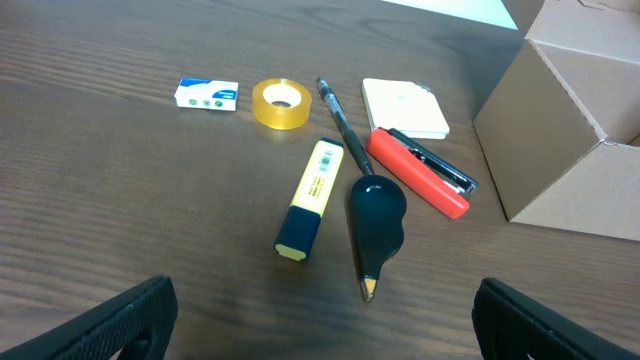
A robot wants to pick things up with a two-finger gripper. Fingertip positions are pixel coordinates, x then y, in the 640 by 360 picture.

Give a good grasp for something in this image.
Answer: [[285, 186], [341, 205]]

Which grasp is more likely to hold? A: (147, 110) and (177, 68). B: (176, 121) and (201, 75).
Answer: B

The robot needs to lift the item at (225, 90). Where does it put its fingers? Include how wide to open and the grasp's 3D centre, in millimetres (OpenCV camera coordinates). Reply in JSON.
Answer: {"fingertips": [[185, 121], [211, 77]], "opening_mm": 68, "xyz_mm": [-116, -77, 304]}

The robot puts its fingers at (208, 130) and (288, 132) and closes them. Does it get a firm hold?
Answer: No

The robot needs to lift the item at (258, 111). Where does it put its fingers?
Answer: [[245, 107], [316, 110]]

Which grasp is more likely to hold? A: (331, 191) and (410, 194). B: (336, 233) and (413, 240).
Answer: B

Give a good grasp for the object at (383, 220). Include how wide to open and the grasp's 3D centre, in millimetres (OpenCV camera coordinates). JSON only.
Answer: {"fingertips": [[339, 235], [411, 238]], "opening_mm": 57, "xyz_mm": [40, 42, 244]}

